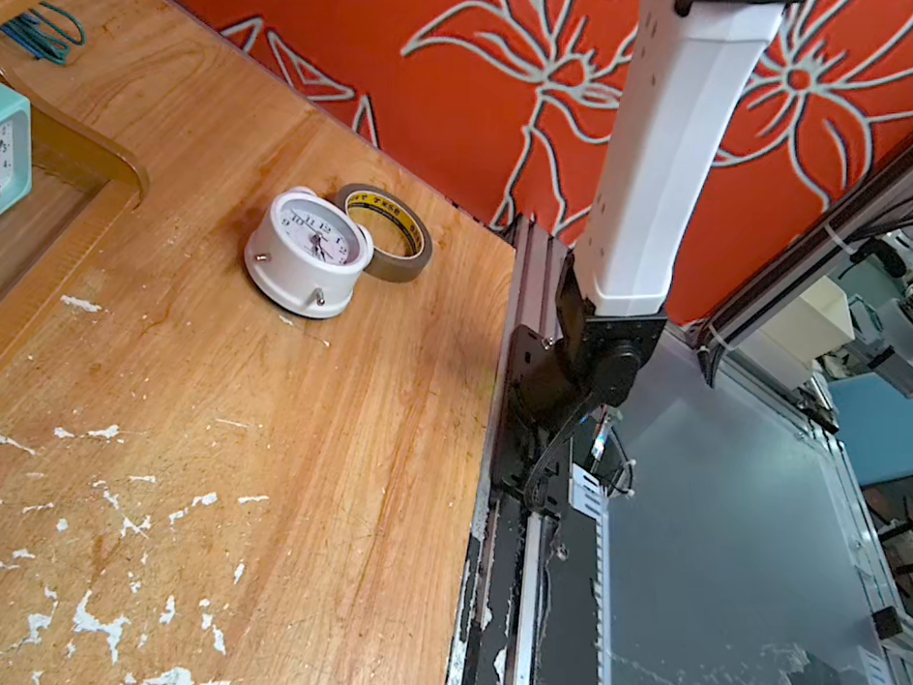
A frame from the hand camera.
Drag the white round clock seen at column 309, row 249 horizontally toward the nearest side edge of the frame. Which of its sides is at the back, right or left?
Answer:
Right
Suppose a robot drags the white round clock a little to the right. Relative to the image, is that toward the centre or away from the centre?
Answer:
Toward the centre
